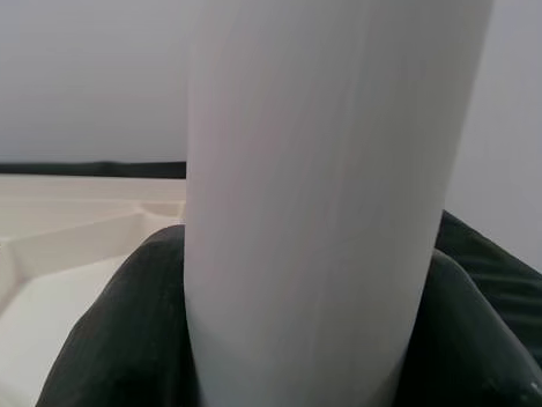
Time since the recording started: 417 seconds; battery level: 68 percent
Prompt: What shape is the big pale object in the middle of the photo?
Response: Roughly a cylinder

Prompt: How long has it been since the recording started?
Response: It has been 417 seconds since the recording started.

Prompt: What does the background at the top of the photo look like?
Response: It is a plain, light grey surface, like a wall.

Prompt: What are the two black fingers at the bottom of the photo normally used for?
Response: Gripping and holding objects

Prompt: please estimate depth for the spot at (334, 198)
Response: Estimated at 0.055 meters.

